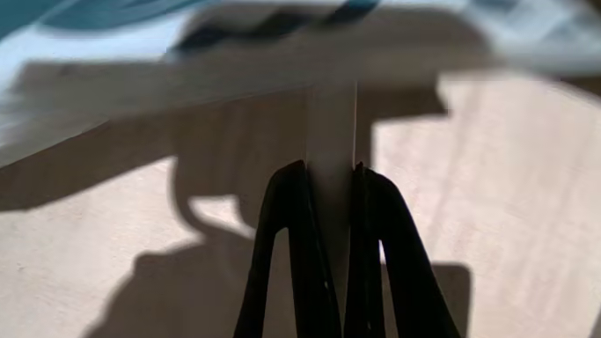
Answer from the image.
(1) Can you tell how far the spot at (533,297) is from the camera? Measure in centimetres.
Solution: roughly 19.7 centimeters
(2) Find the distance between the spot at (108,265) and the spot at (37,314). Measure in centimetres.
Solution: roughly 2.9 centimeters
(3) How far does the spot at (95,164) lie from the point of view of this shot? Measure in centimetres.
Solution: roughly 18.6 centimeters
